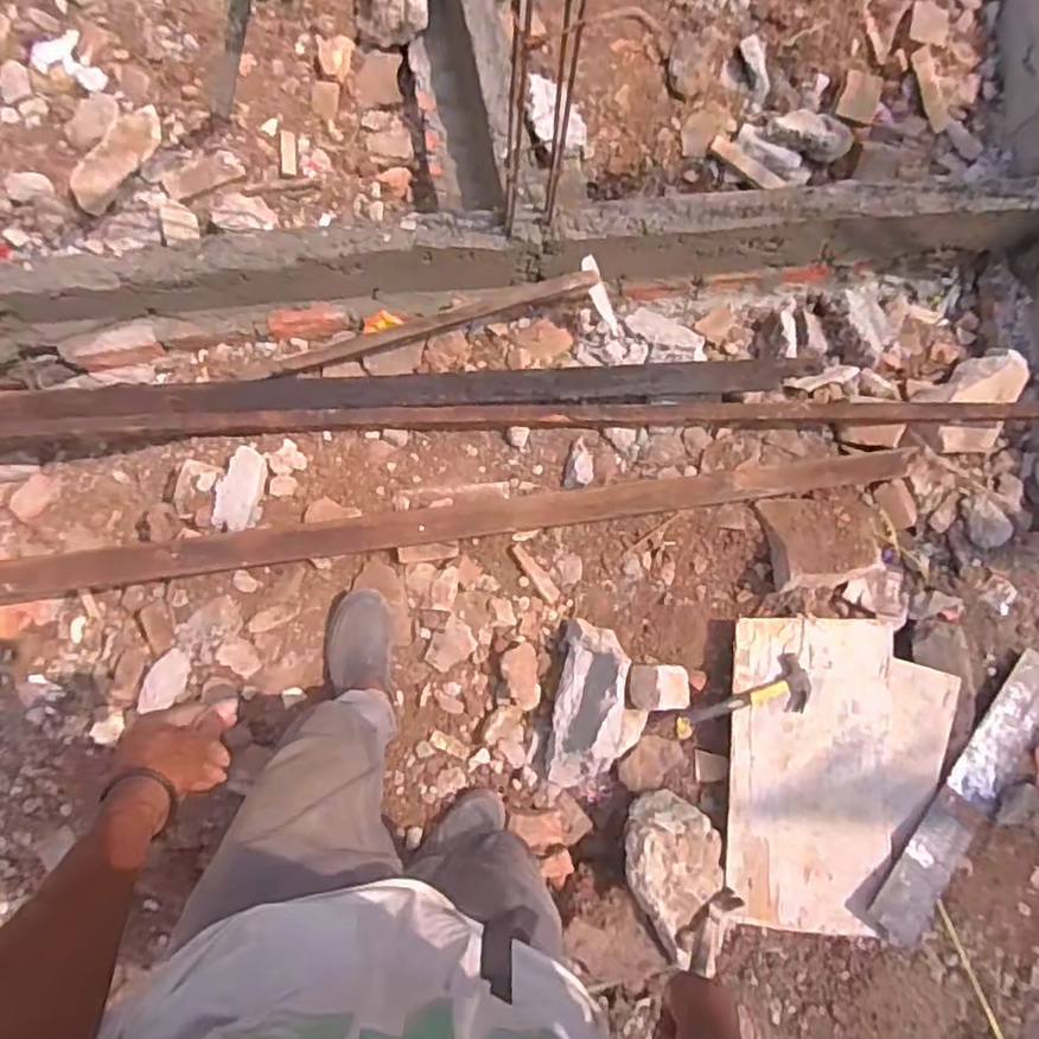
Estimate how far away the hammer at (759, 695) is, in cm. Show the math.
Opposite edges: (680, 741), (804, 669)
True size across the view ≈ 27.0 cm
Size in the image = √((804 − 680)² + (741 − 669)²) = 143 px
Focal length ≈ 730 px
Distance from the camera = focal length × true size ÷ size in the image = 730 × 27.0 ÷ 143 = 137.8 cm
